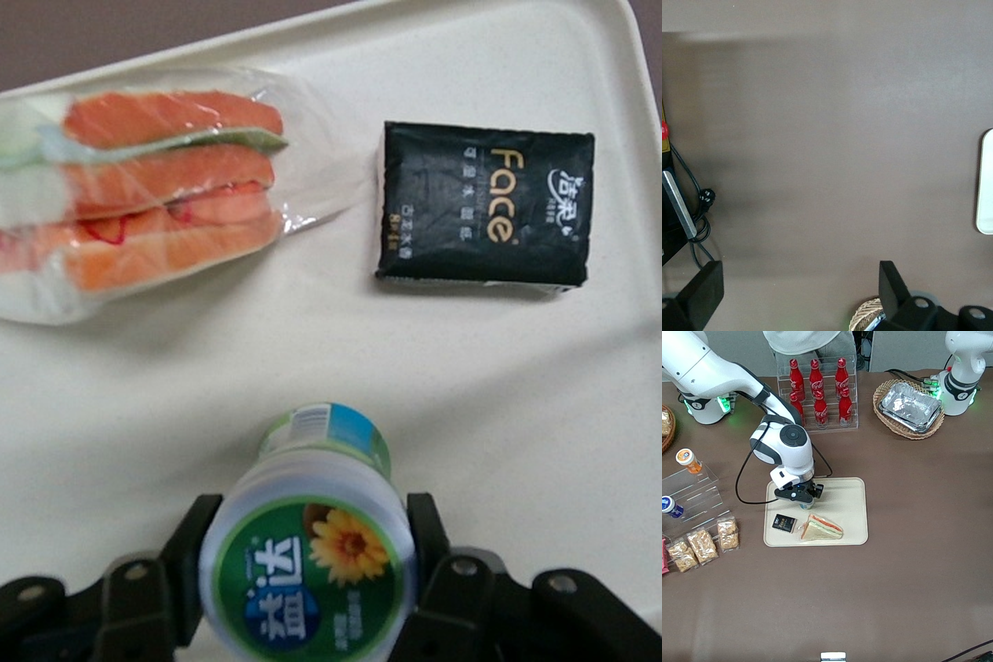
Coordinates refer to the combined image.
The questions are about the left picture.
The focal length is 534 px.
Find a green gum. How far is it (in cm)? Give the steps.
Position in the image: (309, 557)
Opposite edges: (207, 533), (408, 533)
Size in pixels = 408 - 207 = 201 px
Real size ≈ 4.7 cm
Distance = focal length * real size / size in pixels = 534 * 4.7 / 201 = 12.5 cm
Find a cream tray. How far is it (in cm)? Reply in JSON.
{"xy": [567, 440], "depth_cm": 21.0}
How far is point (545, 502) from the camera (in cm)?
21.1
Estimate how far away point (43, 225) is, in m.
0.108
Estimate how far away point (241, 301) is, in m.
0.208
